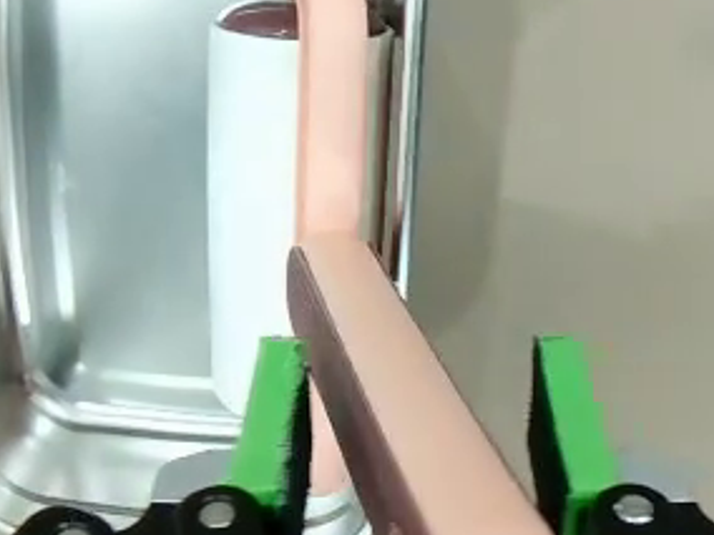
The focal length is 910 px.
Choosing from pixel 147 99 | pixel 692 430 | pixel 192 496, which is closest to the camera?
pixel 192 496

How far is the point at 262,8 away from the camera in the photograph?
0.698 feet

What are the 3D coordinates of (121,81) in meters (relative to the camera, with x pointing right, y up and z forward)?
(-0.066, 0.051, 0.247)

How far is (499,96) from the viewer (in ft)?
0.798

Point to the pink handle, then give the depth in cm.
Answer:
(395,438), 12.9 cm

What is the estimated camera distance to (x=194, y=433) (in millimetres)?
280

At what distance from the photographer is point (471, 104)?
0.245 meters

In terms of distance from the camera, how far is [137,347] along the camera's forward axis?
11.02 inches

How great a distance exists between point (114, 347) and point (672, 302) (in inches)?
6.78

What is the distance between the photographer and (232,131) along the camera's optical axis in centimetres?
20.4

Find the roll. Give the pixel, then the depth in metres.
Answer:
(245, 164), 0.205 metres

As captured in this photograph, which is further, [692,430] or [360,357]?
[692,430]

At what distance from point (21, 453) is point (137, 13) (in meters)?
0.133

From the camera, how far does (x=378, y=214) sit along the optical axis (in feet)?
0.678

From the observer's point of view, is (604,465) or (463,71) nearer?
(604,465)

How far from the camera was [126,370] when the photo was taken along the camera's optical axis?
0.283 meters

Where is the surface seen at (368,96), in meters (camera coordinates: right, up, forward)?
(0.002, 0.036, 0.189)

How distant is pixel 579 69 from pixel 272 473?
0.538 ft

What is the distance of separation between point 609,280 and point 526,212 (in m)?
0.034
